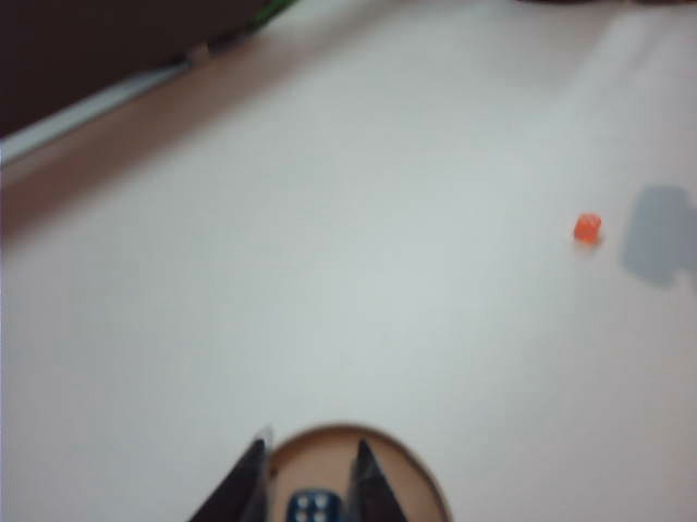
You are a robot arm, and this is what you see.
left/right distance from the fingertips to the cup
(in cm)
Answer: 2.1 to the right
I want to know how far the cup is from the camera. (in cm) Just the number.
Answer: 11.8
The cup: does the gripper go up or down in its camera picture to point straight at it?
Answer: down
